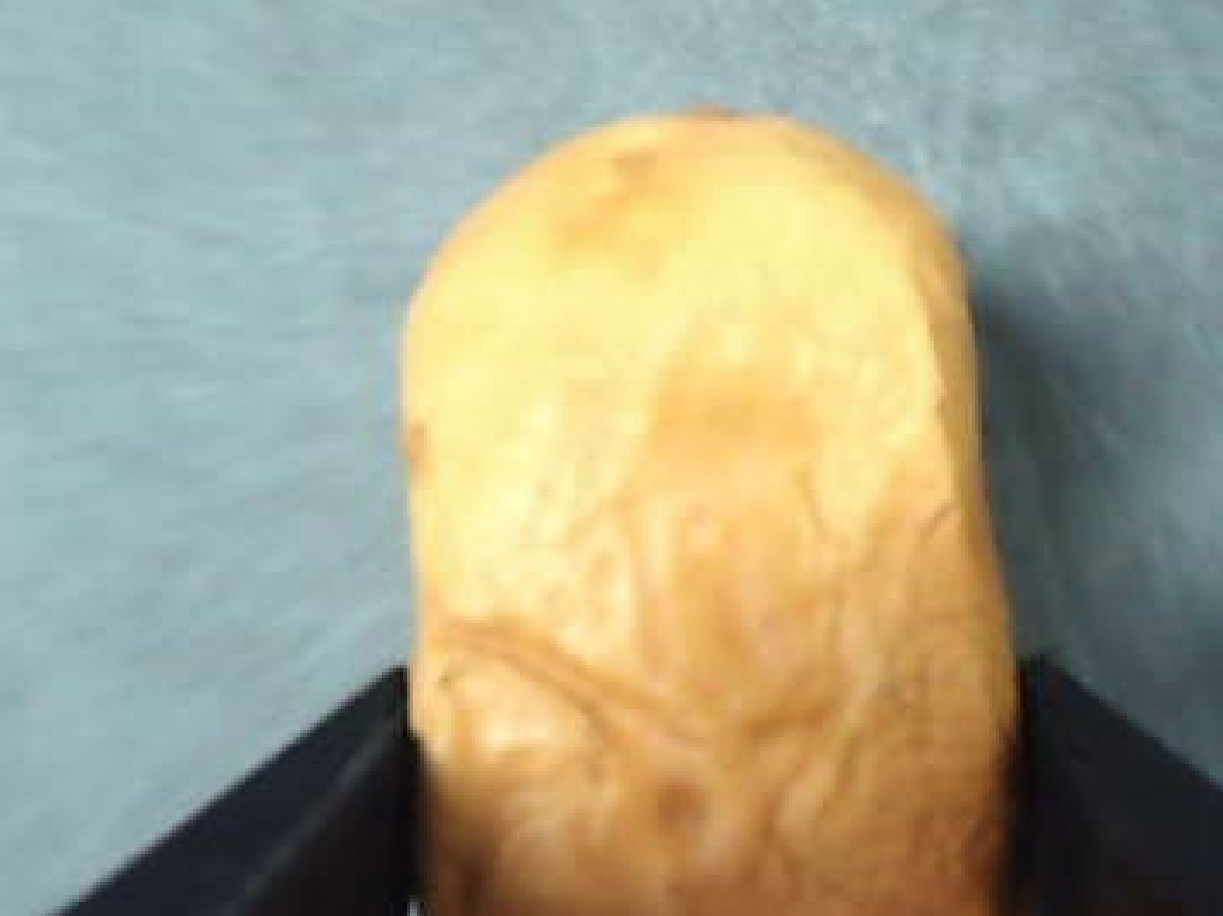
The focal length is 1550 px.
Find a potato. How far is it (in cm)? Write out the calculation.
Pixel: (704, 628)
Opposite edges: (410, 682), (1011, 628)
Size in pixels = √((1011 − 410)² + (682 − 628)²) = 603 px
True size ≈ 4.3 cm
Depth = focal length × true size ÷ size in pixels = 1550 × 4.3 ÷ 603 = 11.1 cm
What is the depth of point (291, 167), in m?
0.18
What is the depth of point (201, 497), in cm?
17.2
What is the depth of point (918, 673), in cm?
10.8
